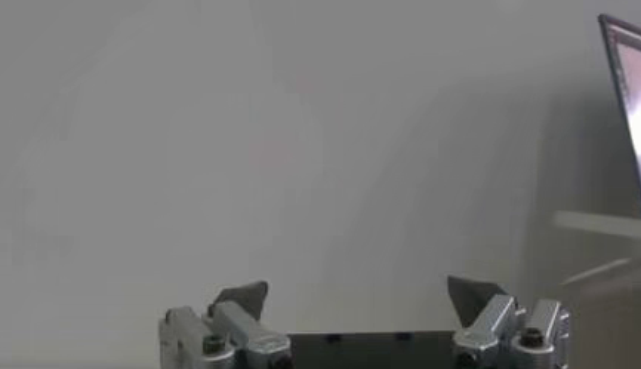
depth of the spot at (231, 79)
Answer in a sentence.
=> The depth of the spot at (231, 79) is 52.1 cm.
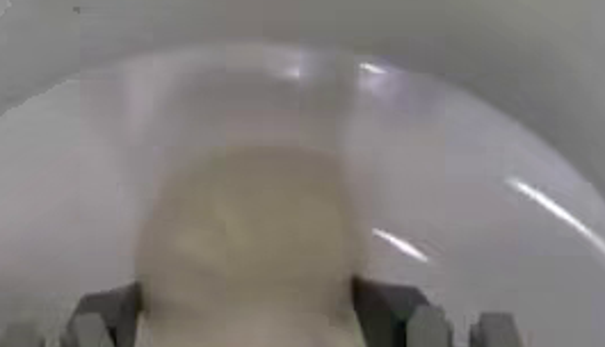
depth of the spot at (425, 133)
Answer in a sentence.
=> The depth of the spot at (425, 133) is 28.1 cm.
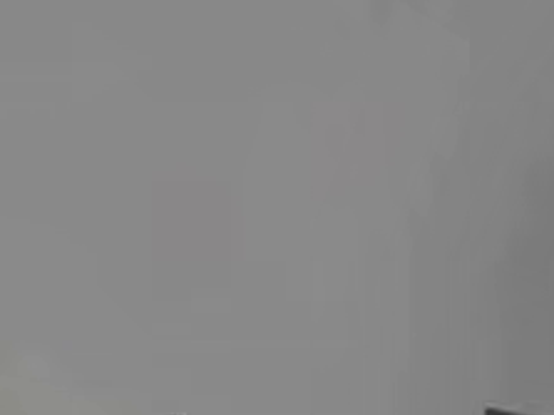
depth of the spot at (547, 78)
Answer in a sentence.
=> The depth of the spot at (547, 78) is 56.8 cm.
